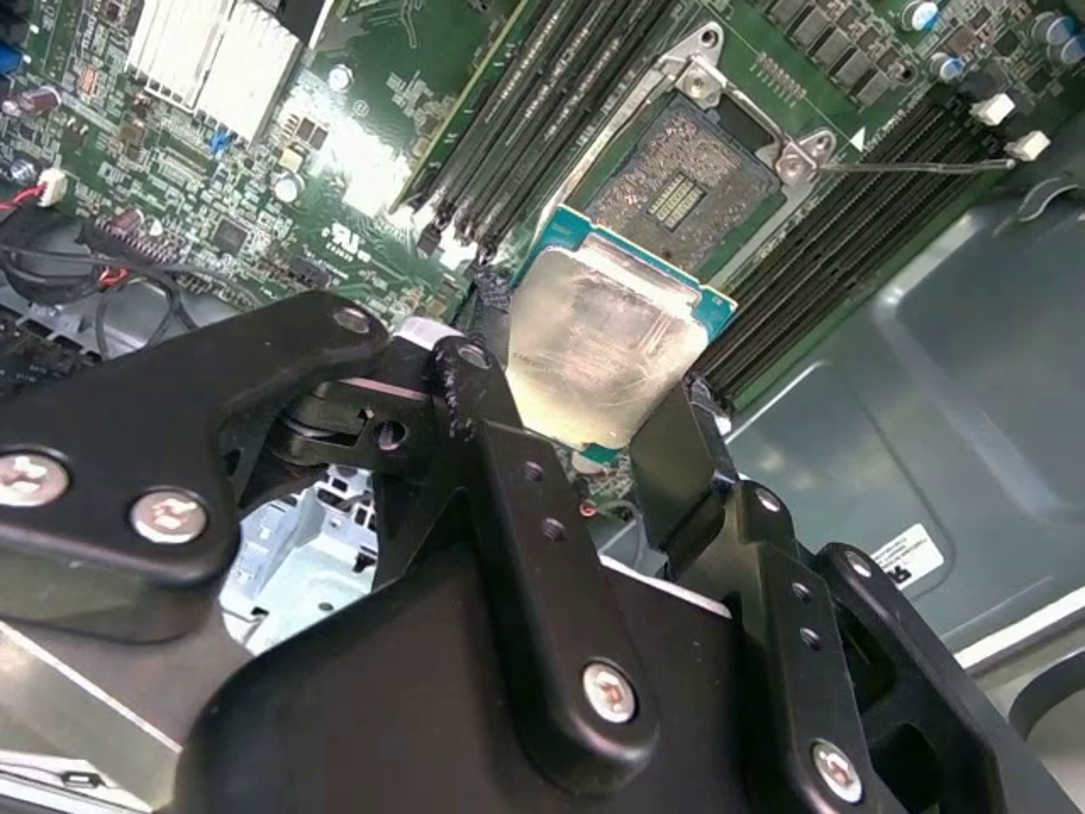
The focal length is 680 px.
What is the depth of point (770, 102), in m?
0.23
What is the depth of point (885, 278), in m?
0.27
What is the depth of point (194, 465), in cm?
6.7
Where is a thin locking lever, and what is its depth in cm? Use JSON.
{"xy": [924, 165], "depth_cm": 23.6}
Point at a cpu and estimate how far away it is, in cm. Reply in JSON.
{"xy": [602, 340], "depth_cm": 14.4}
